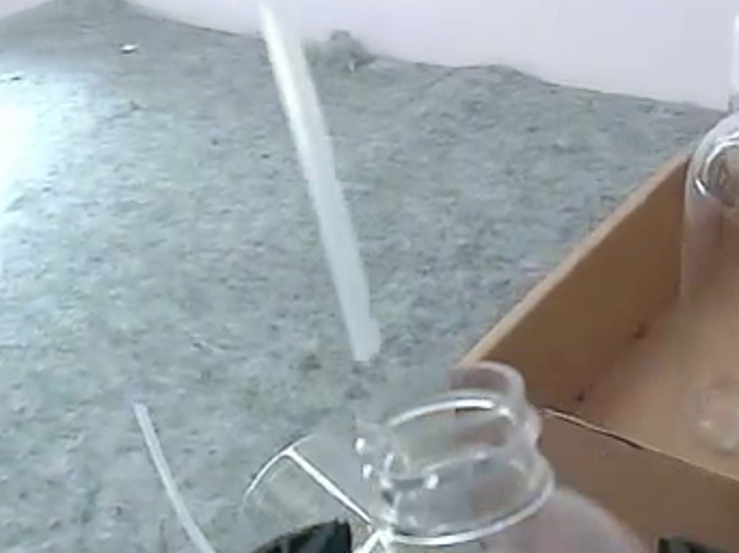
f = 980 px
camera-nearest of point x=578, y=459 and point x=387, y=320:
point x=578, y=459
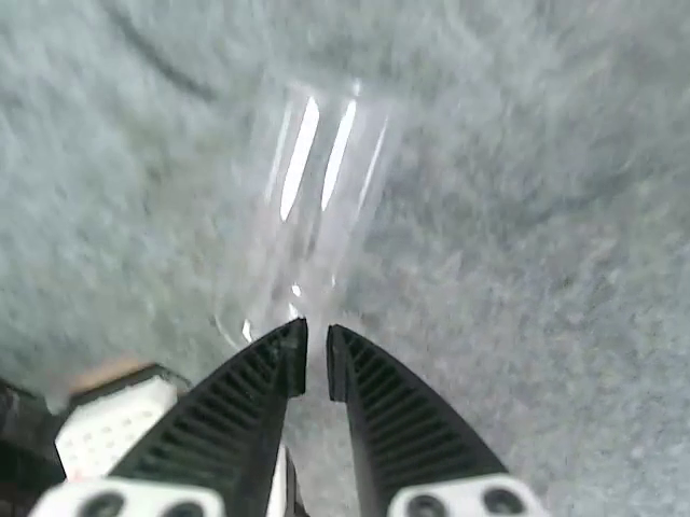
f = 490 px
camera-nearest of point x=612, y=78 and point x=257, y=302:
point x=612, y=78
